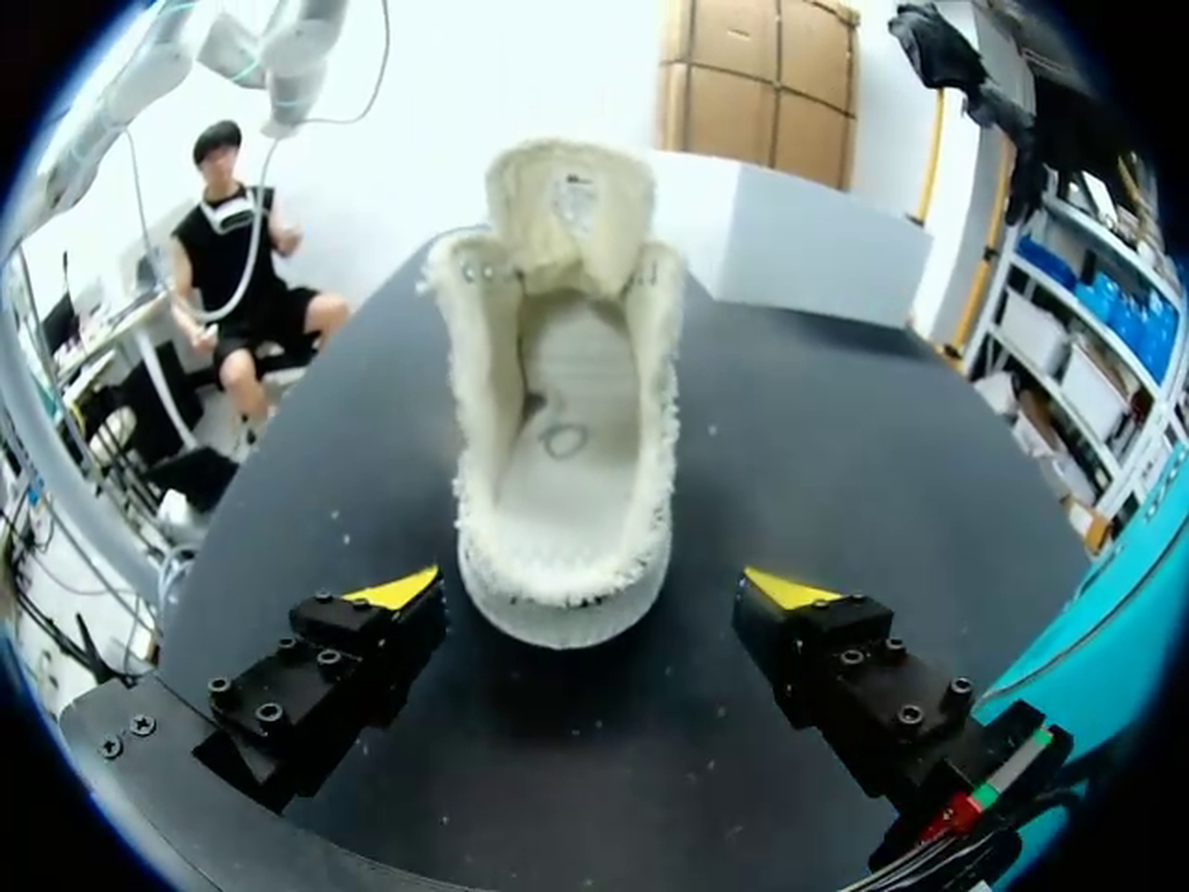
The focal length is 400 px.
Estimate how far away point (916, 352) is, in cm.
33.6
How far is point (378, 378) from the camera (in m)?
0.240
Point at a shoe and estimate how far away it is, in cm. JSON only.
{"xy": [560, 411], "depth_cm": 19.7}
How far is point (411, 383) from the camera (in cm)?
23.5
